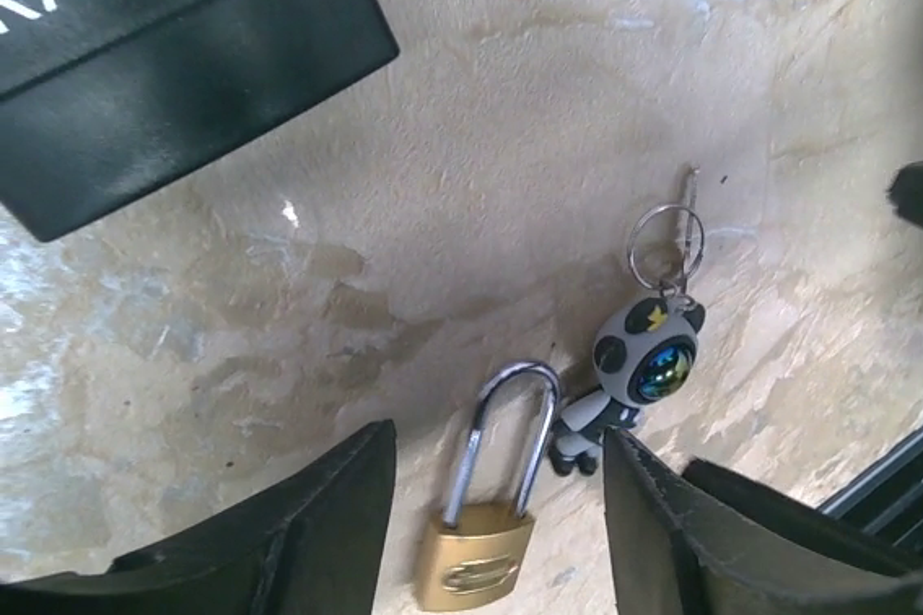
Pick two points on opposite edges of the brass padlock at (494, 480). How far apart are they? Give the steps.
True size ≈ 7.2 cm
Edge pixels: (454, 610), (531, 362)
Size in the image = sqrt((531 - 454)^2 + (610 - 362)^2) = 260 px
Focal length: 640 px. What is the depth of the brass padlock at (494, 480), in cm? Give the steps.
Distance from the camera = focal length * true size / size in the image = 640 * 7.2 / 260 = 17.7 cm
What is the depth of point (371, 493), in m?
0.126
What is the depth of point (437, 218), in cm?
13.5
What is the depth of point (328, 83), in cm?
8.9
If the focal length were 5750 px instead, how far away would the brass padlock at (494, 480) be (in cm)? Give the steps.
Distance from the camera = focal length * true size / size in the image = 5750 * 7.2 / 260 = 159.2 cm
